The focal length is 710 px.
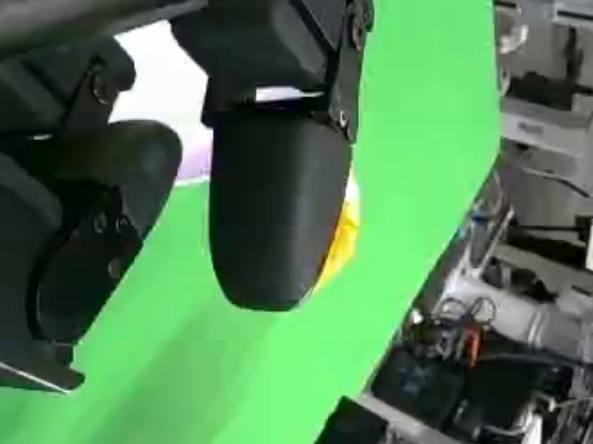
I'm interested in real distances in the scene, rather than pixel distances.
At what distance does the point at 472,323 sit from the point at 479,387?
22.9cm

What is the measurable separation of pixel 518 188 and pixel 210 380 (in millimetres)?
2799

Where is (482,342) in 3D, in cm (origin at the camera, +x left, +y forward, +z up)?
(-66.8, 261.2, -43.5)

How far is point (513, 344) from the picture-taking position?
8.361ft

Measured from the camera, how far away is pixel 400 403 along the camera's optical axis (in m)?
2.57

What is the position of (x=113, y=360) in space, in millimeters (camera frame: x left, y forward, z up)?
(97, 377, -74)

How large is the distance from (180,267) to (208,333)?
0.06m

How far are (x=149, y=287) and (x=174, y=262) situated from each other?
2.1 centimetres

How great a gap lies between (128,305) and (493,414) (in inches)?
89.97

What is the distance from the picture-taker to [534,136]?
1.49 metres

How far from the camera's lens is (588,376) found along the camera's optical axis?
243.1cm

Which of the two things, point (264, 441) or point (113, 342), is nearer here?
point (113, 342)

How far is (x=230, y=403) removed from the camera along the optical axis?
0.49 metres

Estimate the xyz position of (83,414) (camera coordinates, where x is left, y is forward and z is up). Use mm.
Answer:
(111, 368, -100)

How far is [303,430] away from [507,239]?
2.58m

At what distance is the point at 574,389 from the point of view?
2.50 m

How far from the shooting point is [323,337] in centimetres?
59.0

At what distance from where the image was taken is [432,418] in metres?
2.51

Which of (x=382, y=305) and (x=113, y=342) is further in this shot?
(x=382, y=305)

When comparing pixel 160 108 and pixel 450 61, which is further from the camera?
pixel 450 61

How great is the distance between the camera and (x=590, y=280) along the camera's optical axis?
249.4cm
